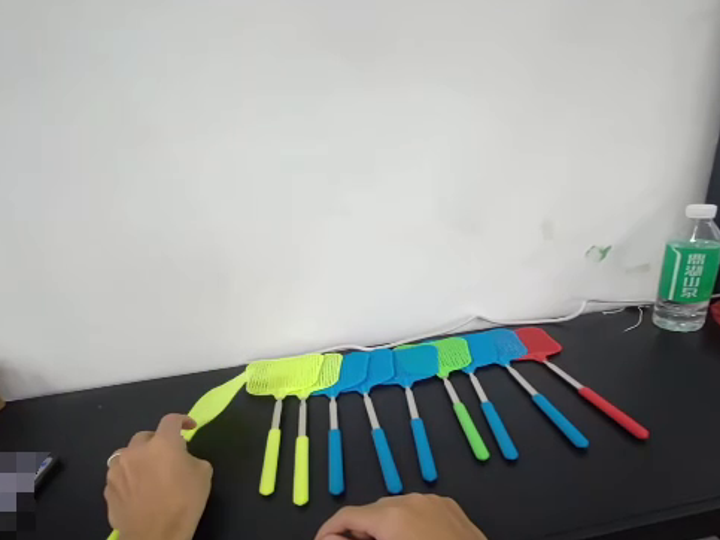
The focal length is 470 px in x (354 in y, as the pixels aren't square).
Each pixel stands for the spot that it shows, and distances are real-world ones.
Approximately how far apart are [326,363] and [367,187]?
0.318 m

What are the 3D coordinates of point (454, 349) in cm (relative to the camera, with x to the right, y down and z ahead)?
(13.2, 14.7, 64.8)

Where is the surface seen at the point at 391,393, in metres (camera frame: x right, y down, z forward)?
(0.038, 0.196, 0.557)

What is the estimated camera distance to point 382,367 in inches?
24.41

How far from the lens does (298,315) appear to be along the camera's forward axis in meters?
0.677

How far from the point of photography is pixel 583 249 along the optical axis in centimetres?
70.5

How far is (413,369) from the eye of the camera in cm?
60.8

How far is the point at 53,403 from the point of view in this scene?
0.650m

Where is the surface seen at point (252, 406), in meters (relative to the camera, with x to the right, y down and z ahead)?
(-0.126, 0.215, 0.563)

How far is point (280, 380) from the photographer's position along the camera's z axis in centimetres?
60.7

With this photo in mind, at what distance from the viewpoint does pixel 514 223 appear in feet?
2.197

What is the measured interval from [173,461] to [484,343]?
0.430 m

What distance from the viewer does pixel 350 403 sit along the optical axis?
54.6 cm

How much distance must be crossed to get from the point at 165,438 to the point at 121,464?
0.039m

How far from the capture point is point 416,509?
1.048 ft
